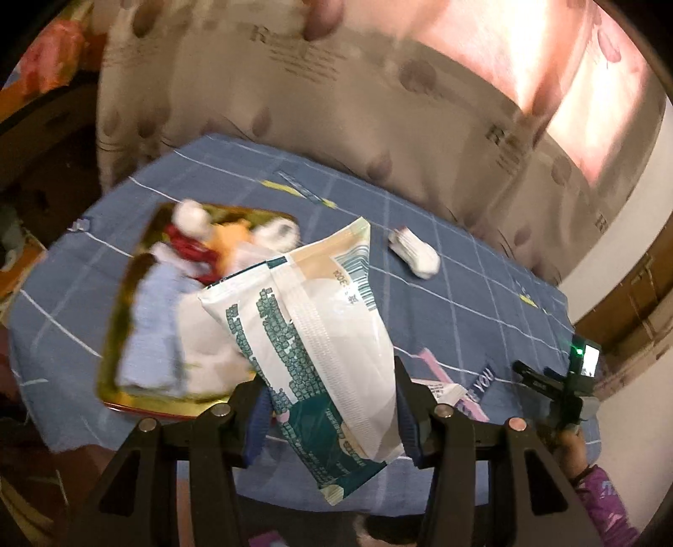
(1) How far off is the spot at pixel <216, 263> from whoever took this picture? [cm] Digits only.
Solution: 23.0
(2) What's the z-distance of the gold tin tray seen at <126, 295> from the camera? [cm] Digits only.
Solution: 17.2
(3) distance camera the tabletop seen at <463, 311>
[cm] Digits only.
Solution: 36.7
(4) Which sits in front relative to the camera, the light blue cloth seen at <147, 337> or the spot at pixel <276, 169>?
Solution: light blue cloth seen at <147, 337>
(5) Checking: how far is the rolled white sock seen at <414, 253> from my camera right now? [cm] Digits only.
Solution: 35.7
(6) Check if the spot at pixel <256, 490> is closer to camera than the spot at pixel <386, 378>. Return a boolean.
Solution: False
(7) the depth at the spot at pixel <247, 173>? [cm] Digits only.
Solution: 42.1
